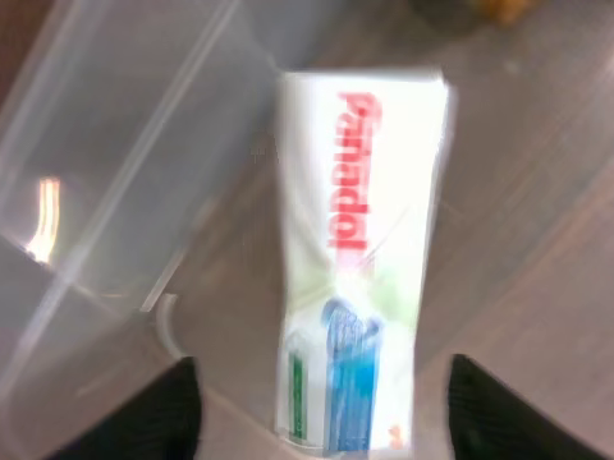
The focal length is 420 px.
[request] Give the depth of the surface at x=8, y=283 relative to the camera.
[reply] ~8 in
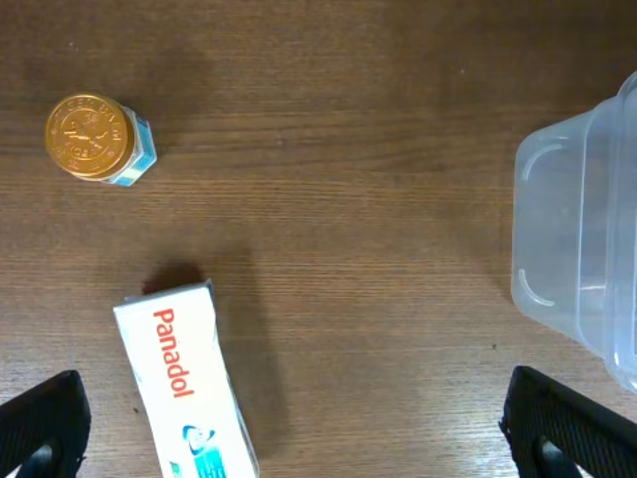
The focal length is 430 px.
[request] Give the depth of the surface at x=339, y=448 relative to the camera.
[reply] ~11 in
